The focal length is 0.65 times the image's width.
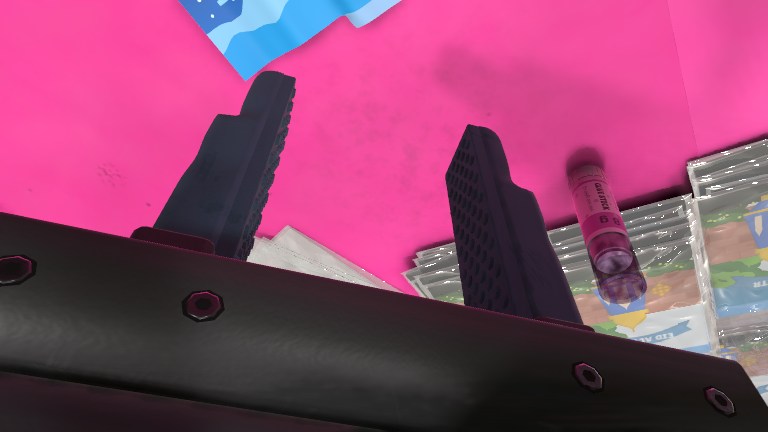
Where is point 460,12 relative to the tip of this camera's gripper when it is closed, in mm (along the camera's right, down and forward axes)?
(38, -68, 81)

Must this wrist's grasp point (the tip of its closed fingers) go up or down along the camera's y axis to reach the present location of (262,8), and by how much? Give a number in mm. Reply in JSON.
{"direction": "up", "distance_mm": 71}

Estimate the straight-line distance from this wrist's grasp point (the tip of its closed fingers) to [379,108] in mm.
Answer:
121

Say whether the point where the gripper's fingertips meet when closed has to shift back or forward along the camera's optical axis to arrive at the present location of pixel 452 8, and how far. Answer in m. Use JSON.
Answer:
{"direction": "forward", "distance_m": 0.080}

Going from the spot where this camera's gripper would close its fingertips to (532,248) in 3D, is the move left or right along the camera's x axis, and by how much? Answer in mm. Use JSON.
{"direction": "right", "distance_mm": 34}

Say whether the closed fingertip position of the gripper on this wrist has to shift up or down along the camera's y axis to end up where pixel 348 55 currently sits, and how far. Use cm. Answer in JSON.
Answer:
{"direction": "up", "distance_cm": 5.4}

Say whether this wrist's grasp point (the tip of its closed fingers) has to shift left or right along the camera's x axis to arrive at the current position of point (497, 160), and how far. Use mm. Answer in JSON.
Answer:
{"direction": "right", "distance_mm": 33}

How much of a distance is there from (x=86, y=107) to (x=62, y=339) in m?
0.284

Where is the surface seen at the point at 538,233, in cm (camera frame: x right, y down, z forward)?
(3.5, 0.4, 11.4)

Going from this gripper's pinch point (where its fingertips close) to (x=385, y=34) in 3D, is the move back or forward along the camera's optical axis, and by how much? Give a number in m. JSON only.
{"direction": "forward", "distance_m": 0.091}

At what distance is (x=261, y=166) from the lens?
104 millimetres

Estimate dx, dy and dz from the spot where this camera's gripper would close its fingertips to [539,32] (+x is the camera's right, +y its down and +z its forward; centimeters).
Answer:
(7.5, -5.9, 8.2)

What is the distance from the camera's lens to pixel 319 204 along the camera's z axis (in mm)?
316

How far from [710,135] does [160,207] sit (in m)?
0.327

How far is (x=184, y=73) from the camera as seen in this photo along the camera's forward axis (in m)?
0.267

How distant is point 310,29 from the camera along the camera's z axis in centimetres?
23.7

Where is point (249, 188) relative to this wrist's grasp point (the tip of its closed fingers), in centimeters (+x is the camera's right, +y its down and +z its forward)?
(-2.4, 2.1, -5.3)

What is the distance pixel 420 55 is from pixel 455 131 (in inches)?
1.83

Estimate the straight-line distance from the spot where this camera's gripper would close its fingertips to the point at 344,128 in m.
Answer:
0.131

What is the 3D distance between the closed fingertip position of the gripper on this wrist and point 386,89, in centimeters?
11.7
